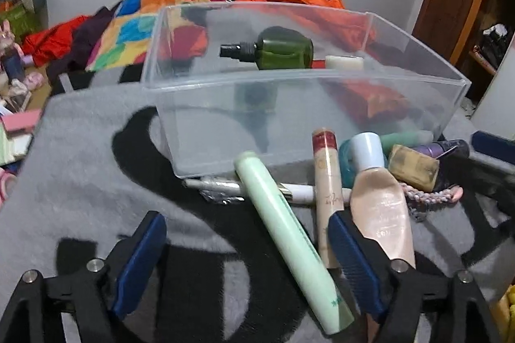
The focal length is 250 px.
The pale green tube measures 0.6 in across.
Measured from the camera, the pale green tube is 4.4 in away.
